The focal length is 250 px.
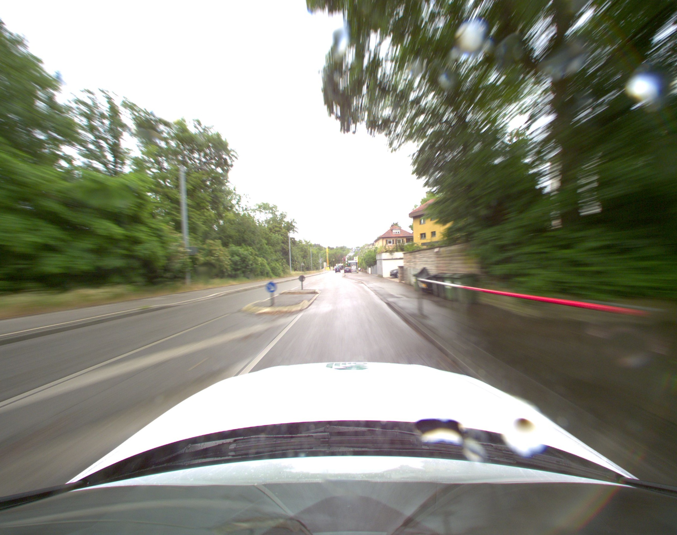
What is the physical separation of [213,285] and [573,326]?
2120cm

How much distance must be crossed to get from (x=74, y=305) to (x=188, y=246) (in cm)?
901

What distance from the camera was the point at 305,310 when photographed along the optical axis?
356 inches

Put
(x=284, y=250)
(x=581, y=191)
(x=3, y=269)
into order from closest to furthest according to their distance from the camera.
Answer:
(x=581, y=191) → (x=3, y=269) → (x=284, y=250)

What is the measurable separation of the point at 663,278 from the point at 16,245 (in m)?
18.1

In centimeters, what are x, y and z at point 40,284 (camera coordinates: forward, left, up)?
(968, 1159, -72)

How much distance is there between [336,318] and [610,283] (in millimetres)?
6217

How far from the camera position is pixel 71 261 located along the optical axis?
34.7ft

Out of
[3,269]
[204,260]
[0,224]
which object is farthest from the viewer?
[204,260]

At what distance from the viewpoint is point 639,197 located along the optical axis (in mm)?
4852

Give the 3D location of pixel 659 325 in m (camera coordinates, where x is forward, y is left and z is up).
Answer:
(4.89, -6.11, -1.13)

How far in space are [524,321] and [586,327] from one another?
1032mm

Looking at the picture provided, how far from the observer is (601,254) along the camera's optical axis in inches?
210

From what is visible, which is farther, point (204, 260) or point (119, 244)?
point (204, 260)

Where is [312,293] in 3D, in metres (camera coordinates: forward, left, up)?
(14.27, 1.74, -1.54)

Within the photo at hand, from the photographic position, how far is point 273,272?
39566 millimetres

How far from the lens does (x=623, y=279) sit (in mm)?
4974

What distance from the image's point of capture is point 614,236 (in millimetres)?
5240

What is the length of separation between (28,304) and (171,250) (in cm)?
752

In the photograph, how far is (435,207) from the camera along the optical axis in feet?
35.7

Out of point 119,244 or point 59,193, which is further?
point 119,244

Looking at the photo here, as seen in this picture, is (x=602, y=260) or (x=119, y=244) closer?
(x=602, y=260)

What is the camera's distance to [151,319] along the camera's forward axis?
7.71 m
